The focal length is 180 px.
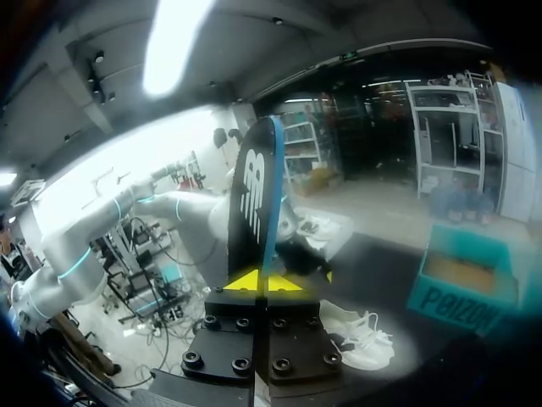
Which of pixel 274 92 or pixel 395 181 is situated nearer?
pixel 395 181

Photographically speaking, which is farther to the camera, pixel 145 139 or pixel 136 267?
pixel 145 139

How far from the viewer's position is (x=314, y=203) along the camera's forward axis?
10.435 feet

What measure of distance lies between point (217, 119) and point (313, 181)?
319.8 cm

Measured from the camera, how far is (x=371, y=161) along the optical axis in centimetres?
354.8

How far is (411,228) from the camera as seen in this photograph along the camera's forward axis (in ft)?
5.44

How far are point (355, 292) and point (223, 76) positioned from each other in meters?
5.11

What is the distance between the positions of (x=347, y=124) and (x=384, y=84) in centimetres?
137.2

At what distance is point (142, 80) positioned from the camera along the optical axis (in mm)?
2259

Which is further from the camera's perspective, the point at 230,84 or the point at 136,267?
the point at 230,84

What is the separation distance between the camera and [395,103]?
244.9 centimetres

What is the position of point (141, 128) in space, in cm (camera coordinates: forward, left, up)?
(330.3, 301.8, 187.7)

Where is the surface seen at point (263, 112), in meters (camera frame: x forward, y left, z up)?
(5.002, 0.055, 2.868)

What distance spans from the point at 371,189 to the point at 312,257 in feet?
10.41

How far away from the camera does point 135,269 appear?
161.5cm

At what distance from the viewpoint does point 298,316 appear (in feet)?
0.23

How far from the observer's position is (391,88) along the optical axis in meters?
2.31
